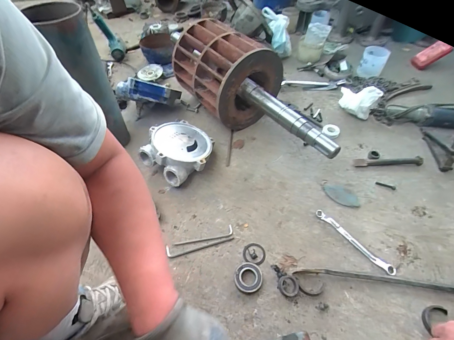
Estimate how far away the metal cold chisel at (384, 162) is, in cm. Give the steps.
Endpoints: (352, 162), (423, 160)
Physical size ≈ 24.5 cm
Size in the image = sqrt((423 - 352)^2 + (162 - 160)^2) = 71 px
Focal length ≈ 250 px
Distance from the camera = focal length * physical size / size in the image = 250 * 24.5 / 71 = 86.3 cm
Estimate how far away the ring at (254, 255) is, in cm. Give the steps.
Endpoints: (242, 254), (265, 254)
Physical size ≈ 6.2 cm
Size in the image = 265 - 242 = 23 px
Distance from the camera = focal length * physical size / size in the image = 250 * 6.2 / 23 = 67.4 cm
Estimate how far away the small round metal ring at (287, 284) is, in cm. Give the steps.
Endpoints: (288, 274), (288, 297)
Physical size ≈ 5.5 cm
Size in the image = 297 - 274 = 23 px
Distance from the camera = focal length * physical size / size in the image = 250 * 5.5 / 23 = 59.8 cm
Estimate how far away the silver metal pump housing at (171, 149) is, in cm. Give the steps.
Endpoints: (149, 128), (202, 170)
Physical size ≈ 22.9 cm
Size in the image = sqrt((202 - 149)^2 + (170 - 128)^2) = 68 px
Distance from the camera = focal length * physical size / size in the image = 250 * 22.9 / 68 = 84.2 cm
